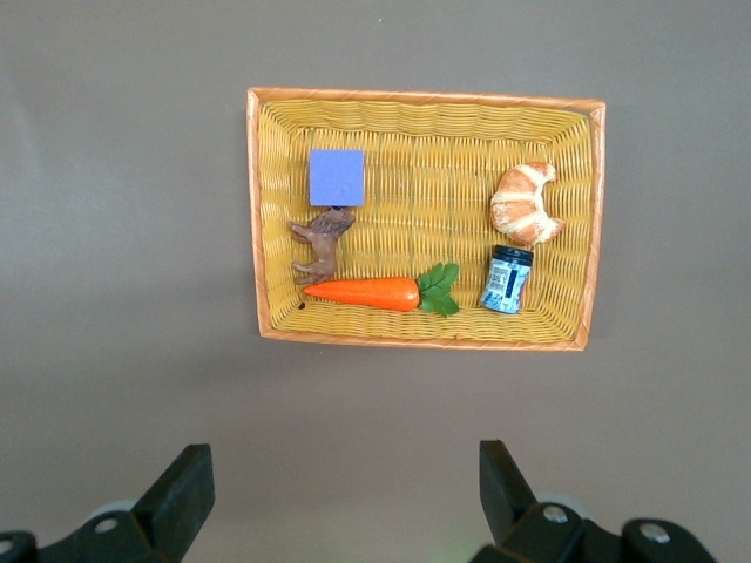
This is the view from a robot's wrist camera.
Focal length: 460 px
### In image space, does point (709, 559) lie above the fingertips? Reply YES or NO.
NO.

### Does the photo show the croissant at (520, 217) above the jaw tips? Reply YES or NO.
YES.

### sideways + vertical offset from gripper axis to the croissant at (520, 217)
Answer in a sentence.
To line the gripper up with the croissant at (520, 217) in its own frame, it should move 7.0 in right and 3.7 in up.

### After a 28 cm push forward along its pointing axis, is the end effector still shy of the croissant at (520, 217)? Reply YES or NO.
YES

